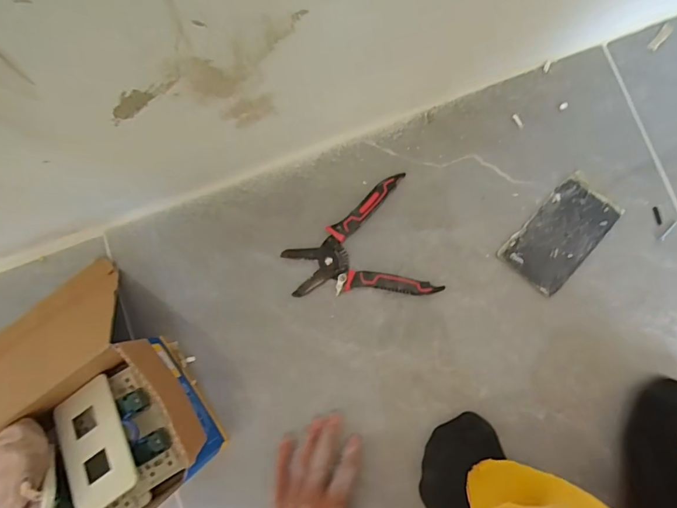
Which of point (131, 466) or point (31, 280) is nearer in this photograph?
point (131, 466)

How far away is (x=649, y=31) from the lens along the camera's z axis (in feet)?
1.571

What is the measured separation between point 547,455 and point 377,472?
0.172 meters

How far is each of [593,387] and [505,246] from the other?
0.550 feet

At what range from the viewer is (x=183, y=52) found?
29.6 cm

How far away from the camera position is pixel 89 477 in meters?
0.445

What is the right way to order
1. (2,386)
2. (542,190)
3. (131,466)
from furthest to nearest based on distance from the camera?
1. (2,386)
2. (542,190)
3. (131,466)

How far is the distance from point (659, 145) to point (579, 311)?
0.198 metres

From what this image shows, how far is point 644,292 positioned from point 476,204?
193 mm

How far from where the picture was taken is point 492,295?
471 millimetres

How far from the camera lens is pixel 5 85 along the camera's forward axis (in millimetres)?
278

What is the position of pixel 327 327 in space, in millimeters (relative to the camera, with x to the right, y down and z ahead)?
(-11, 80, 493)

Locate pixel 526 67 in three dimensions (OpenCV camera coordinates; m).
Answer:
(0.205, -0.203, 0.484)

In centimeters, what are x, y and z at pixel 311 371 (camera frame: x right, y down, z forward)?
(-2.9, 12.6, 49.0)

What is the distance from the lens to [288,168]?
0.519m

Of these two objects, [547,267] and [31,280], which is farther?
[31,280]

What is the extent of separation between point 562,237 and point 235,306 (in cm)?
36.0

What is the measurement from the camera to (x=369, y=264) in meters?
0.490

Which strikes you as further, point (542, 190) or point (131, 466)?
point (542, 190)

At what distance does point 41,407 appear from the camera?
442mm

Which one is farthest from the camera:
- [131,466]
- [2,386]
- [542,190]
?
[2,386]

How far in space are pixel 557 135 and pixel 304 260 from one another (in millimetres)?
307

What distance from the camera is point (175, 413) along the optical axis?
1.373ft
